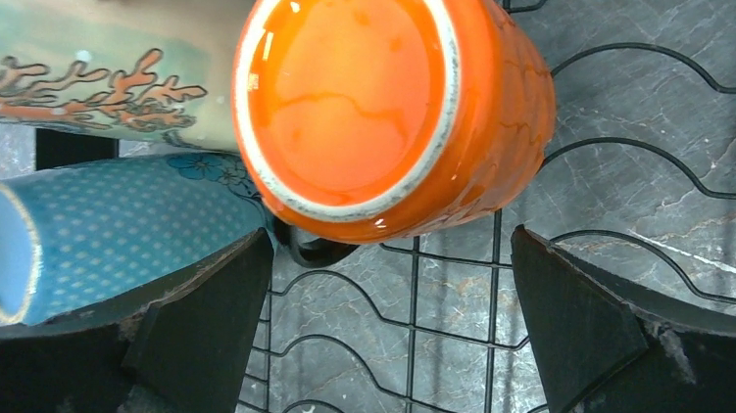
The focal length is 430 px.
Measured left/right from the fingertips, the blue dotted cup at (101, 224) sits 10.8 cm left.
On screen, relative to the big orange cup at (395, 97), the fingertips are lower.
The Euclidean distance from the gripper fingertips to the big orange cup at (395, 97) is 6.1 cm.
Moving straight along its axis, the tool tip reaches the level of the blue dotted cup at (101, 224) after 0.8 cm.
